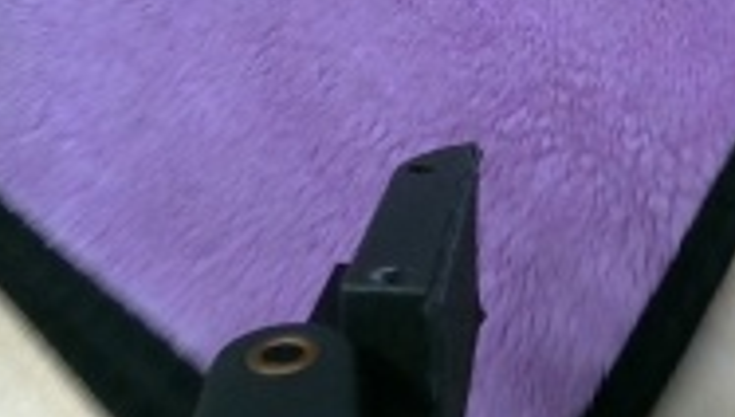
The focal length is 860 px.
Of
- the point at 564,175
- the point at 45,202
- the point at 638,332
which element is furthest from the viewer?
the point at 45,202

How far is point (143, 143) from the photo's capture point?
0.186 m

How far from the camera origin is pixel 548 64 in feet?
0.580

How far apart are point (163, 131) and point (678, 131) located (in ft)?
0.347

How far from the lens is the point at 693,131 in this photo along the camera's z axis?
0.531 feet

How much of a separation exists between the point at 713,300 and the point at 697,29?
0.208 ft

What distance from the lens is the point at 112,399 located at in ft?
0.521

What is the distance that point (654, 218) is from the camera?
0.507ft

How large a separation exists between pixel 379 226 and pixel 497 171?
86mm

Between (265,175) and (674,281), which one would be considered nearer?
(674,281)

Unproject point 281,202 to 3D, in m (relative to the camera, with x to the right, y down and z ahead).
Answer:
(-0.016, -0.001, 0.173)

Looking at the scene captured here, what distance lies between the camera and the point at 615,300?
0.487 ft

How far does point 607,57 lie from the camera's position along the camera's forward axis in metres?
0.175

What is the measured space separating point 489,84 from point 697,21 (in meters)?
0.048

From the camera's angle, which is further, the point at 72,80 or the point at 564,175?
the point at 72,80

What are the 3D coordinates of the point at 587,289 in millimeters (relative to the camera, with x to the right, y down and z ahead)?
(40, 15, 151)

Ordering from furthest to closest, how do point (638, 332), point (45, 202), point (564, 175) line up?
point (45, 202)
point (564, 175)
point (638, 332)

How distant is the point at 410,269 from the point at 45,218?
0.408 feet

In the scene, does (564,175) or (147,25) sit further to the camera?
(147,25)

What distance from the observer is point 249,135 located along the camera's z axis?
0.599 feet

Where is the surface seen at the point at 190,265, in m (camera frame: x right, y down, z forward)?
(-0.032, 0.010, 0.170)

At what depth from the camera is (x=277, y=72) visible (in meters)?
0.190
